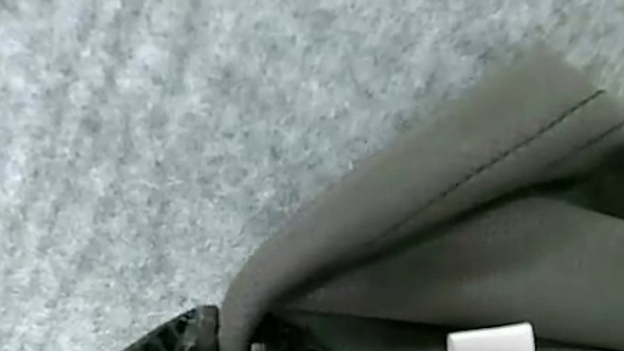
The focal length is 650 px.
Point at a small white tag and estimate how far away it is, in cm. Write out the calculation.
Position in the image: (489, 348)
Endpoints: (446, 349), (535, 349)
Apparent size = 535 - 446 = 89 px
Actual size ≈ 1.8 cm
Distance from the camera = focal length * actual size / apparent size = 650 * 1.8 / 89 = 13.1 cm
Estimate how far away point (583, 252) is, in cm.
12.9
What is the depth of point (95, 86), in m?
0.127
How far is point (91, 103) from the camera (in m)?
0.128
